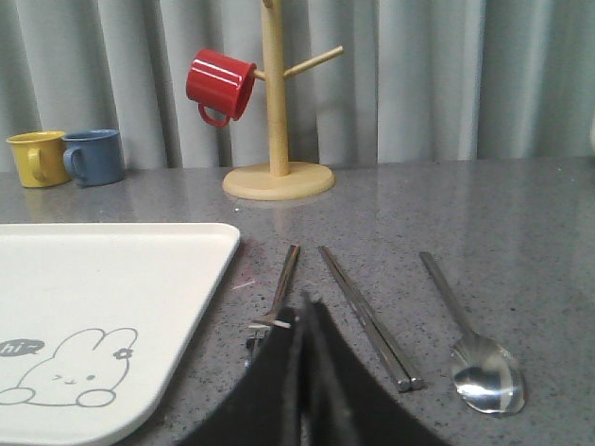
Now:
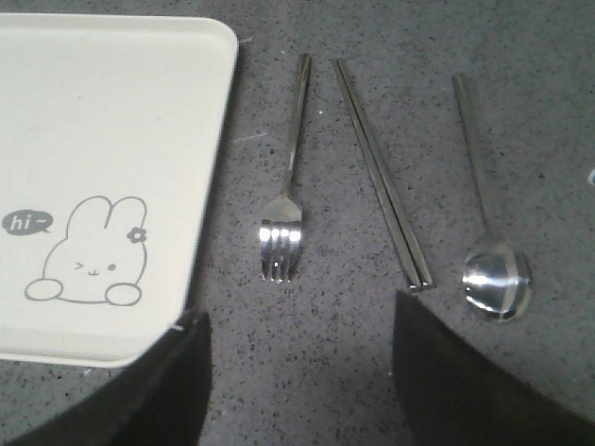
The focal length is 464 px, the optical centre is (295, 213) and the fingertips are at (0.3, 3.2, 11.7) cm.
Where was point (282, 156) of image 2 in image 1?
[272, 300]
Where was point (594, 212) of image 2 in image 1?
[571, 331]
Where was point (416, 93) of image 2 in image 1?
[390, 263]
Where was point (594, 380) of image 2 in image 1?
out of view
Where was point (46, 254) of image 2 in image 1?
[28, 369]
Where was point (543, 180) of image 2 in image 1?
[515, 311]
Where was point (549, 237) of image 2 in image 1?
[532, 349]
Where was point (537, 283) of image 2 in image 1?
[531, 382]
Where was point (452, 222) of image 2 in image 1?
[435, 340]
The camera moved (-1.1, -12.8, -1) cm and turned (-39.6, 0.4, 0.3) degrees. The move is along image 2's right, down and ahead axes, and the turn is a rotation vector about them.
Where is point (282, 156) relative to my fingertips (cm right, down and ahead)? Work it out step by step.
In image 1: (272, 300)
Lens distortion: small
With the camera's turn undone = (272, 300) rotated by (39.6, -0.4, -0.3) degrees = (265, -44)
Disparity in y = -44 - 156 = -200 px
Pixels from centre = -44 - 213 = -257 px
Depth = (focal length * move down - pixels from centre * move ahead) / disparity = (464 * (-12.8) - (-257) * (-1)) / (-200) = (-5939.2 - 257) / (-200) = -6196.2 / (-200) = 31.0 cm
Right of the camera = (x - centre x) * depth / focal length = (282 - 295) * 31.0 / 464 = -0.9 cm
Down from the camera = (y - centre y) * depth / focal length = (156 - 213) * 31.0 / 464 = -3.8 cm
Offset = (right, down, depth) - fingertips = (-0.9, -3.8, 31.0) - (0.3, 3.2, 11.7) = (-1.2, -7.0, 19.3) cm
Between the fingers? no
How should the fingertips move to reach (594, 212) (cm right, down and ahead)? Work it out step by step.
In image 1: (571, 331)
Lens distortion: small
With the camera's turn undone = (571, 331) rotated by (39.6, -0.4, -0.3) degrees = (586, -8)
Disparity in y = -8 - 212 = -220 px
Pixels from centre = -8 - 213 = -221 px
Depth = (focal length * move down - pixels from centre * move ahead) / disparity = (464 * (-12.8) - (-221) * (-1)) / (-220) = (-5939.2 - 221) / (-220) = -6160.2 / (-220) = 28.0 cm
Right of the camera ≈ 17.8 cm
Down from the camera ≈ -0.1 cm
Offset = (right, down, depth) - fingertips = (17.8, -0.1, 28.0) - (0.3, 3.2, 11.7) = (17.5, -3.3, 16.3) cm
Between the fingers? no
